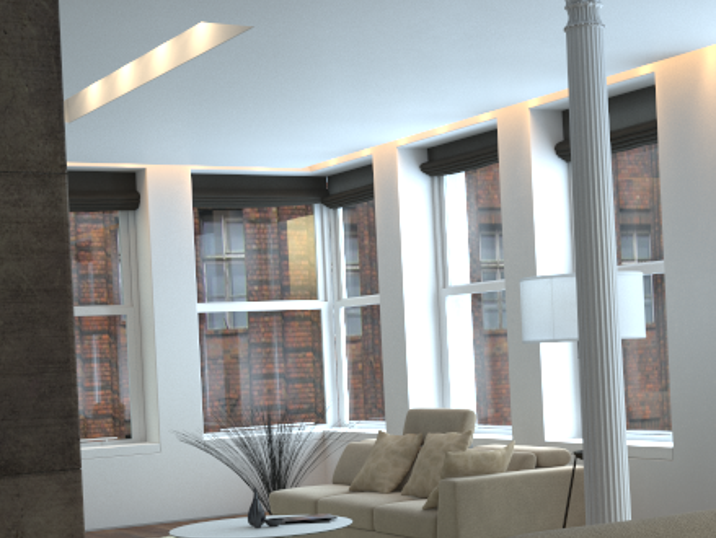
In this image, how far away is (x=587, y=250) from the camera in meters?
5.69

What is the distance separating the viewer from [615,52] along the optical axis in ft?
27.2

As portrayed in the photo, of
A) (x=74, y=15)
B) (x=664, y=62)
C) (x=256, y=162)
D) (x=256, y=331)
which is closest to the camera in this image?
(x=74, y=15)

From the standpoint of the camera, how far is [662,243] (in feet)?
31.0

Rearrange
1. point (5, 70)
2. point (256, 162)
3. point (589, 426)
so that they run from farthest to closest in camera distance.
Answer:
point (256, 162) > point (589, 426) > point (5, 70)

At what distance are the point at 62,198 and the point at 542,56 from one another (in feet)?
13.3

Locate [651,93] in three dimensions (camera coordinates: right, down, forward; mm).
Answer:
(1909, -1138, 9405)

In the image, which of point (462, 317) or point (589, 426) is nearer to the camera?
point (589, 426)

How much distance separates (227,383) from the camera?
12.9m

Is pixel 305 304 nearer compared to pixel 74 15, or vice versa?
pixel 74 15

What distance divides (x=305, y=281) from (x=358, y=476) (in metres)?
3.64

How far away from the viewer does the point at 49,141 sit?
4.96 meters

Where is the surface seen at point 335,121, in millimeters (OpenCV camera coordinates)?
(-158, -1039, 10322)

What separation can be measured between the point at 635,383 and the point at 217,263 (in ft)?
15.2

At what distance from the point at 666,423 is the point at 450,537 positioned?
1.89 metres

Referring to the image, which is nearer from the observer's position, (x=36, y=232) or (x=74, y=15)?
(x=36, y=232)

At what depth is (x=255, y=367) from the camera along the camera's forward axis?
13031 mm

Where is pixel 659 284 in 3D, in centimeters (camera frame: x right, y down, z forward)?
(198, 10, 942)

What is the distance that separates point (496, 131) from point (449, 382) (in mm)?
2106

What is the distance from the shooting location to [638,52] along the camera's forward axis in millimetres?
8333

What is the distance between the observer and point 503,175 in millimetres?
10410

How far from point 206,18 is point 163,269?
546 centimetres

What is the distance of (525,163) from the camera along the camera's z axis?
10155 mm
